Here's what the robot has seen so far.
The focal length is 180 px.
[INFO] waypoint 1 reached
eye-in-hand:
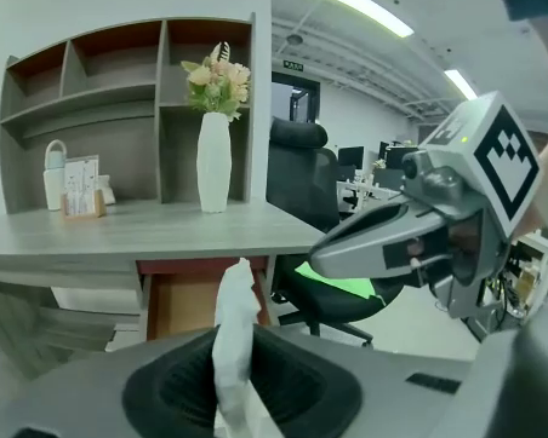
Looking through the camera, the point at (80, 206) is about 10 inches away.
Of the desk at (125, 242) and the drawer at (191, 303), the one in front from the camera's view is the desk.
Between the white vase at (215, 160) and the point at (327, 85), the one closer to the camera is the white vase at (215, 160).
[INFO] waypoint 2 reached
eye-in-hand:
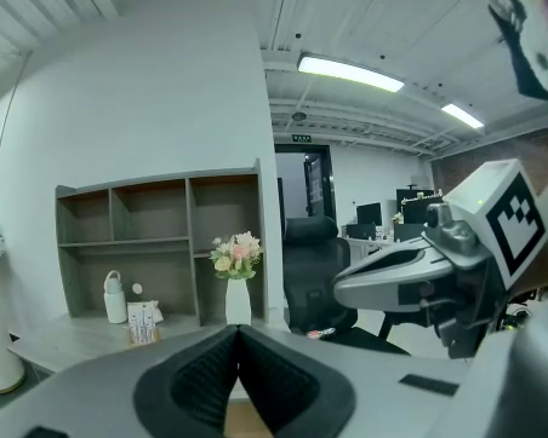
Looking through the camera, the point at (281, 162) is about 152 inches away.
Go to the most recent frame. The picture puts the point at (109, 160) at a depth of 24 inches.
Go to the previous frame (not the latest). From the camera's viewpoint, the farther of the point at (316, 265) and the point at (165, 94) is the point at (165, 94).
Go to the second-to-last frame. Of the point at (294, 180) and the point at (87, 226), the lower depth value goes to the point at (87, 226).
